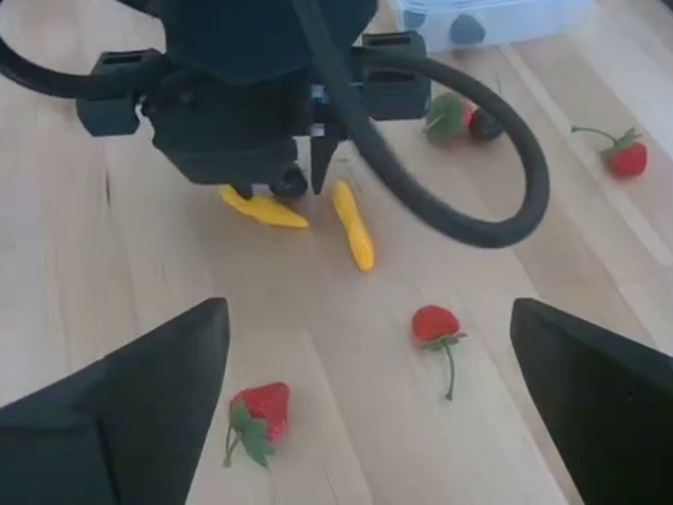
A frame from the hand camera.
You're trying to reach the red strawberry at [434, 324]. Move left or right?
Right, judging by the image.

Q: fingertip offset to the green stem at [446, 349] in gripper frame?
Roughly 0.053m to the right, 0.097m down and 0.137m forward.

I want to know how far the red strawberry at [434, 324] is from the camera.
It's roughly 0.270m from the lens.

